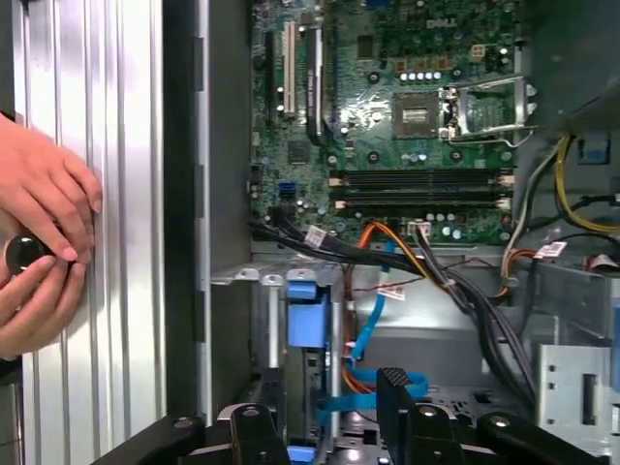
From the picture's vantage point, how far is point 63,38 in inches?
17.03

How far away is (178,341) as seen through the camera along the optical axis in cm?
23.1

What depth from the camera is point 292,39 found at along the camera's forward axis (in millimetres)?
358

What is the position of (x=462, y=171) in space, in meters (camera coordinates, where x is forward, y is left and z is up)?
(0.344, -0.139, 0.058)

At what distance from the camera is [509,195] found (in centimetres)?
32.8

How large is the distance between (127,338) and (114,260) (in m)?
0.09

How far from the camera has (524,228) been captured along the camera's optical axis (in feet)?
1.10

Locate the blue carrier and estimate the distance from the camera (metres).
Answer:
[308, 323], 0.234 metres

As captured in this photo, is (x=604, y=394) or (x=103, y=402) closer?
(x=604, y=394)

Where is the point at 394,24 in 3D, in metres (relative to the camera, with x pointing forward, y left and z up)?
(0.355, -0.081, 0.197)

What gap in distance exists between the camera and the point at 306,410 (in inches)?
9.48

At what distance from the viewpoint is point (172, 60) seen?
0.740 feet

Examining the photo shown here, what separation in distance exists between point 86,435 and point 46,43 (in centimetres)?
45.7

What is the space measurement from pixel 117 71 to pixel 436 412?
463 mm

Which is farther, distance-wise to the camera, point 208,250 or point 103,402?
point 103,402

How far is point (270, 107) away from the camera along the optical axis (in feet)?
1.22

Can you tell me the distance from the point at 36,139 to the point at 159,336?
0.25m

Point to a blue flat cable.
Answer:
(373, 325)

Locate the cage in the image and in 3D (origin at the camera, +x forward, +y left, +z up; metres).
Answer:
[237,276], at (0.240, 0.043, -0.025)

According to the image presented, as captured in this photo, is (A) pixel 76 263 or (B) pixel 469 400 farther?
(A) pixel 76 263
